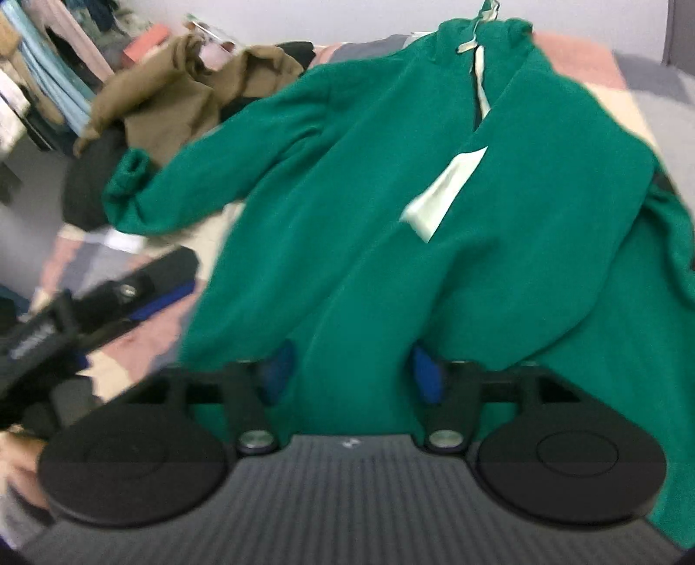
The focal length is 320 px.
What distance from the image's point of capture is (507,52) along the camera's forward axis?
1.214ft

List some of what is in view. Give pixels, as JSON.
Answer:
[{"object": "clothes rack", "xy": [39, 74]}]

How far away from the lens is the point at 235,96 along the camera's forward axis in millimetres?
556

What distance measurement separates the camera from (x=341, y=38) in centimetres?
131.9

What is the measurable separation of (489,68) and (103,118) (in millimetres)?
708

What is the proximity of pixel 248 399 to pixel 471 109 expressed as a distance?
16.24 inches

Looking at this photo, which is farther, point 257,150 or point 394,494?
point 257,150

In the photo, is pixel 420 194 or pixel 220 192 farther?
pixel 220 192

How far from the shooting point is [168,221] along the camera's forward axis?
438 mm

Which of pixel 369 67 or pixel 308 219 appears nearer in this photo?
pixel 308 219

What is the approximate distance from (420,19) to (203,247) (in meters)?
1.440

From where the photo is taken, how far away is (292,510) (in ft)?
0.131

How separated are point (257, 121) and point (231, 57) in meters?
0.288

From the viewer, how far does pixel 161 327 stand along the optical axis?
35.0cm

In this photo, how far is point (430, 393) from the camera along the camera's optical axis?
98mm

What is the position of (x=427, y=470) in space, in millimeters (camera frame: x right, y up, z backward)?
(13, -35, -49)

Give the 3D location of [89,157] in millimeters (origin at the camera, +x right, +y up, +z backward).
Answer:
(-566, 249, -482)

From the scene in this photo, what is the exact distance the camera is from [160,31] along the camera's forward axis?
128.6 cm
